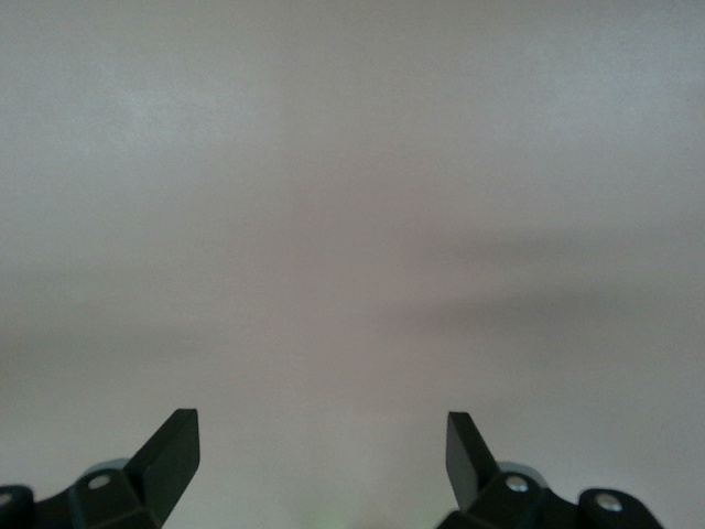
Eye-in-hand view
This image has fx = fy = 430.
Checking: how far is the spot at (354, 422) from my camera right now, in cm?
57.0 cm

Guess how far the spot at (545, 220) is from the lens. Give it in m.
0.511 m

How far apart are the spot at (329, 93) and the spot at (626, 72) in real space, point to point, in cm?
33.3 cm

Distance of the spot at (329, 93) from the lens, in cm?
47.4 cm

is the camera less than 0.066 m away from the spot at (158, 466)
no

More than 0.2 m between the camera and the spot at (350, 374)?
yes

